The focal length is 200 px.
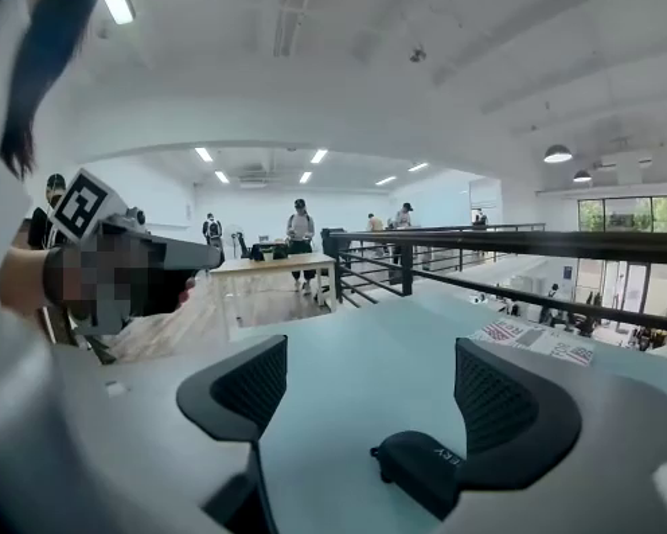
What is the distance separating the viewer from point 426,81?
2.21m

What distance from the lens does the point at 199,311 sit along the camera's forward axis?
126.58 inches

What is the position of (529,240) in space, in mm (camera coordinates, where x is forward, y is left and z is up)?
(469, -626, 71)

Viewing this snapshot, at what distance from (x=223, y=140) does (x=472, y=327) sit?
9.422ft

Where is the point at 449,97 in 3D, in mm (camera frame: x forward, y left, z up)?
(2454, -1961, 2983)

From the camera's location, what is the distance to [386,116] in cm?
242.1

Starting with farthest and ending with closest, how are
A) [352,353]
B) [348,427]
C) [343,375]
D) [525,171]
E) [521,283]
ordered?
[521,283] > [525,171] > [352,353] > [343,375] > [348,427]

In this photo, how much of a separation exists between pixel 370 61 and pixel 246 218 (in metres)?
5.57

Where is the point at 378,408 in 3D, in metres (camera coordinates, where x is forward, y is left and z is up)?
(0.317, -0.070, -0.249)

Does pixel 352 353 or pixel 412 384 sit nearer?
pixel 412 384

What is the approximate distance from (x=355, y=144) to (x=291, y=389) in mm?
2853

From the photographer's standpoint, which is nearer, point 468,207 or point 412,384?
point 412,384

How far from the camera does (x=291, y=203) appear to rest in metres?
6.34

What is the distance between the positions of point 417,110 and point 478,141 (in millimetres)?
1589

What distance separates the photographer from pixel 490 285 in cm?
68.4

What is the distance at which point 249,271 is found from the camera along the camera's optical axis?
1964 millimetres

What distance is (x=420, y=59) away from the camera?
1.30 metres

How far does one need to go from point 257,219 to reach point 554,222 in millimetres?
8905

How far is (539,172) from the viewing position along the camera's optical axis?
3.56 meters

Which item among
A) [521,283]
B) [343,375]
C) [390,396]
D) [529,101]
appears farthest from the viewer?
[521,283]

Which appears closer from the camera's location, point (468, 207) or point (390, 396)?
point (390, 396)

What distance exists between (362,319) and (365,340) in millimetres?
137

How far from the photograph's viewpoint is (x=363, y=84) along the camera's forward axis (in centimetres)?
217.9
